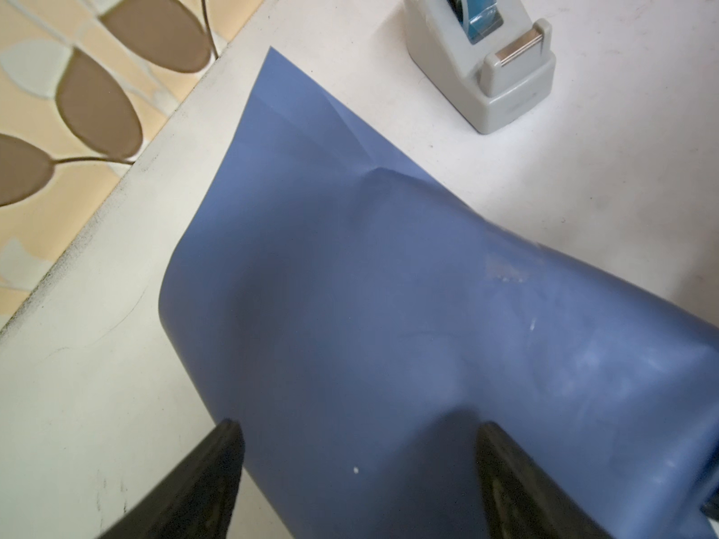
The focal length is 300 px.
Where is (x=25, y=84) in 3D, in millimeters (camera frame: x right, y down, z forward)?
(-314, -163, 283)

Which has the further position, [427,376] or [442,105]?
[442,105]

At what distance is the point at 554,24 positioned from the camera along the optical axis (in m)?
0.212

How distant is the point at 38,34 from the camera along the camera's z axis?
27.3 centimetres

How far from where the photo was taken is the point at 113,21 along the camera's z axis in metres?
0.300

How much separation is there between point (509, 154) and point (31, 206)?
0.482 metres

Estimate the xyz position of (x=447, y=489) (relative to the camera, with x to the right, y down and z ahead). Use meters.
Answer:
(0.028, 0.064, 0.094)

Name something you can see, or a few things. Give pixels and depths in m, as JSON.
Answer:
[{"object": "paper", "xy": [378, 298], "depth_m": 0.117}, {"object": "grey tape dispenser", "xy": [485, 59], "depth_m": 0.172}]

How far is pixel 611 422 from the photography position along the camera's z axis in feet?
0.278

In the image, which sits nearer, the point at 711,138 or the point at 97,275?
the point at 711,138

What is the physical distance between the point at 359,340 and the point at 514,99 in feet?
0.573

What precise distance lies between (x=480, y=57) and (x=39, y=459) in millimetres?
467

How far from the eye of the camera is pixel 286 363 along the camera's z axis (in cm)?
12.3

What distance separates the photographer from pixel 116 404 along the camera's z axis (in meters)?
0.256

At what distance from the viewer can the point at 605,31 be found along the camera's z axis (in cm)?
19.8

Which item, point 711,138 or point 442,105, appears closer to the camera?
point 711,138

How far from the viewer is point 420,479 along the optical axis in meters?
0.097

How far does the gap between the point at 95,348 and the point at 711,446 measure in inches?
15.77
